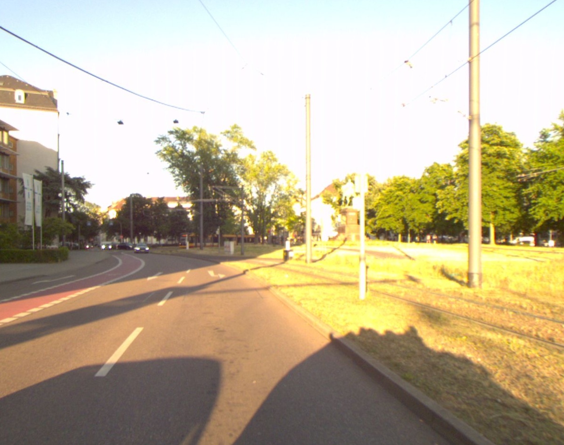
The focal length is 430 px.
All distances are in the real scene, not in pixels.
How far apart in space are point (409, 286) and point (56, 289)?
517 inches

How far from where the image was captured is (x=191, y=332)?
25.5 feet

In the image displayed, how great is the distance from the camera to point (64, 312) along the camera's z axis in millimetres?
10080

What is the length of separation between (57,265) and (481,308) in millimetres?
28300

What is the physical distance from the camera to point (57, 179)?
5269 cm

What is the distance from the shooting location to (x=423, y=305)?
1154 centimetres

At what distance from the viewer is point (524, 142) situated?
198ft

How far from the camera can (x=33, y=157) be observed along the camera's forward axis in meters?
55.5

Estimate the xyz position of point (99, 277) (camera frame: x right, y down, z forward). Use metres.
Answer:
(-9.72, 2.85, 21.24)

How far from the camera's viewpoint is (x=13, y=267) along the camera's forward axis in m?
25.8

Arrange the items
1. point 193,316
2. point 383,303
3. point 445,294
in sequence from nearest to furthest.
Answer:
point 193,316 < point 383,303 < point 445,294

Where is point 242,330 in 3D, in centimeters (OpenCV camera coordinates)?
(-82, 206, 807)

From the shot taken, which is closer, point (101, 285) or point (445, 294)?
point (445, 294)

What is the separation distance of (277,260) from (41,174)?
34.4 metres

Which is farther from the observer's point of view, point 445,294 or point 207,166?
point 207,166

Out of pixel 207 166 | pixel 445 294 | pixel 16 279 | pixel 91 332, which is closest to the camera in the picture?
pixel 91 332

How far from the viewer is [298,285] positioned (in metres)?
15.5

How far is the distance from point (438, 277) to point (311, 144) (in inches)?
511

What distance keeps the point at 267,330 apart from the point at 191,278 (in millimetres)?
11997

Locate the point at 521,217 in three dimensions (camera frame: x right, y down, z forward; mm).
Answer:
(29744, -514, 61354)

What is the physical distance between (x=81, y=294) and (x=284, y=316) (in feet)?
26.8

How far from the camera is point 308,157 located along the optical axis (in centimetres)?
2909

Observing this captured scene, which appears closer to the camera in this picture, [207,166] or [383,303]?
[383,303]
